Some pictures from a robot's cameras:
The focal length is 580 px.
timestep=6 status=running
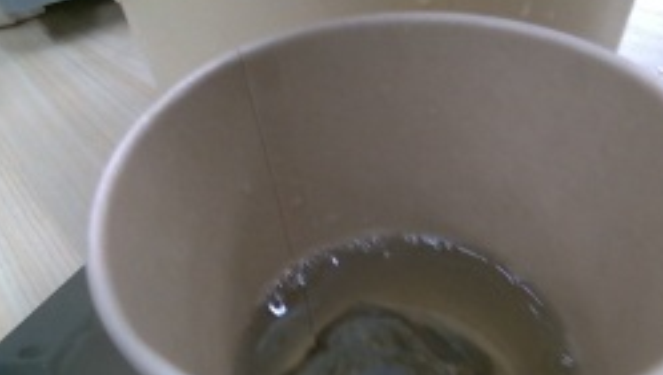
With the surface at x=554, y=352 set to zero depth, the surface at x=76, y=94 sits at 14.5cm.
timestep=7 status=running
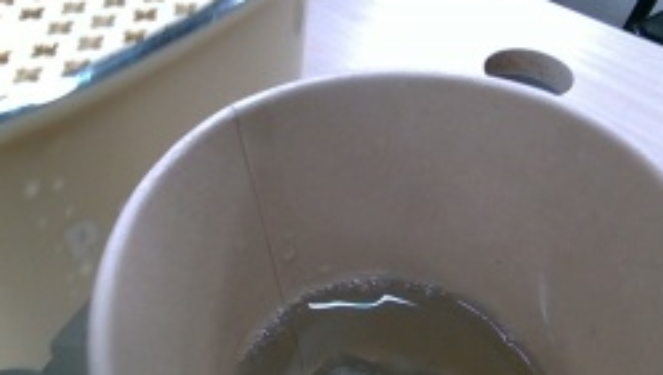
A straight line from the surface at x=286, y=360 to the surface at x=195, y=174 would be 7.0cm long.
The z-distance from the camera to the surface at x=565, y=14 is 38.2cm.
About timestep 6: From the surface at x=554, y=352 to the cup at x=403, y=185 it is 4.2cm.
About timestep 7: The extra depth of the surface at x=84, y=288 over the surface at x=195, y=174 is 2.2cm.
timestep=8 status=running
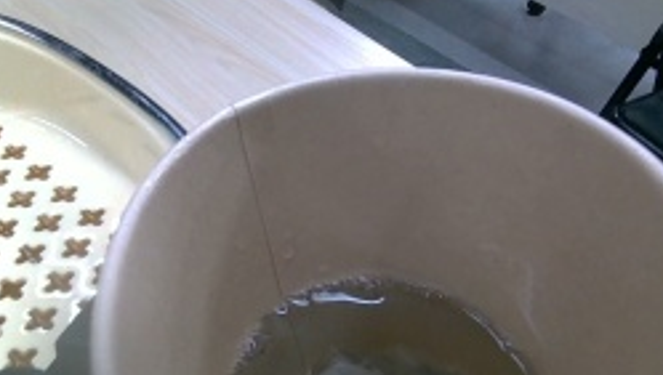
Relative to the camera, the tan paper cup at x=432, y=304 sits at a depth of 14.8cm.
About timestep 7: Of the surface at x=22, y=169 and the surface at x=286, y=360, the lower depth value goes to the surface at x=22, y=169.
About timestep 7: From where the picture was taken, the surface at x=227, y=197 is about 9.9cm away.
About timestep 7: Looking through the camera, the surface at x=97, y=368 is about 6.5cm away.
